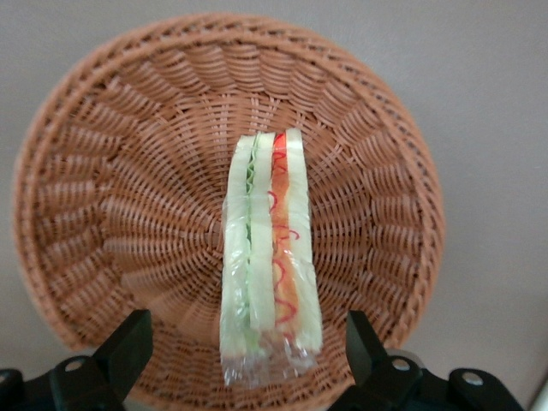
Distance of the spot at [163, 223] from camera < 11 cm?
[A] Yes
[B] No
B
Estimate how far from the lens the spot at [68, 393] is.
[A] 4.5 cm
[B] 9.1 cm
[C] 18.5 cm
B
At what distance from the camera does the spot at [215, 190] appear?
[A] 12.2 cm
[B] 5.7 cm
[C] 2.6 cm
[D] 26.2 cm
D
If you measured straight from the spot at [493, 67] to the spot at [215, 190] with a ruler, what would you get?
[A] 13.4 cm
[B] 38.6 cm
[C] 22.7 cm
C
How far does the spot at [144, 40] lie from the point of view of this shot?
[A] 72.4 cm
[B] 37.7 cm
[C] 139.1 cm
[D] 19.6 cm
D
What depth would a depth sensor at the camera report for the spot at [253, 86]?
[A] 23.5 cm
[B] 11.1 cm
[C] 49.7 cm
A
